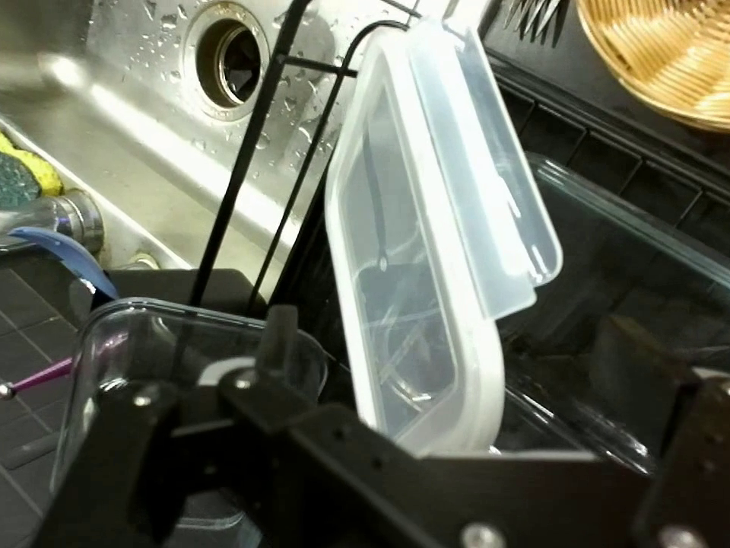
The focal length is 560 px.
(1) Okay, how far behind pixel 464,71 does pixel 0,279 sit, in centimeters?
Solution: 39.4 cm
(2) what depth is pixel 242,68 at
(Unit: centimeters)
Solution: 60.7 cm
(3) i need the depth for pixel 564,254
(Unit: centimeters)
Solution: 28.0 cm
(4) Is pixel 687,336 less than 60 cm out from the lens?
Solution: yep
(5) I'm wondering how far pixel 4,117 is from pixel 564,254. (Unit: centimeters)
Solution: 56.2 cm
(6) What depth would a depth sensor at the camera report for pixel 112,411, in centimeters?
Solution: 10.1 cm
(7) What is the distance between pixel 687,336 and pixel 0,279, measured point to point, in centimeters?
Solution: 63.2 cm
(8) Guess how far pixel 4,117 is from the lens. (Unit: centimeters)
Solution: 55.6 cm
